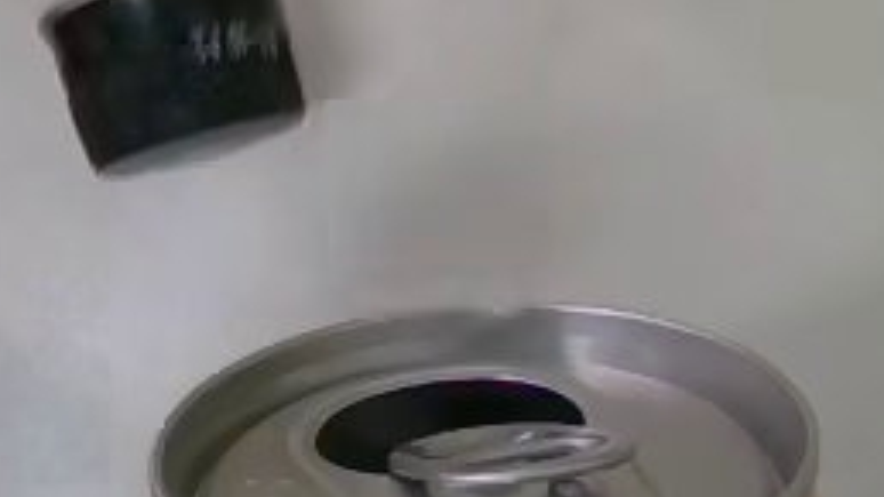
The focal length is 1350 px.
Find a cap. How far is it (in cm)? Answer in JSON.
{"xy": [186, 66], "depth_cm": 17.5}
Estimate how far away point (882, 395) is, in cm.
22.3
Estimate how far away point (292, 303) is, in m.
0.217
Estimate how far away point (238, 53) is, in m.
0.178
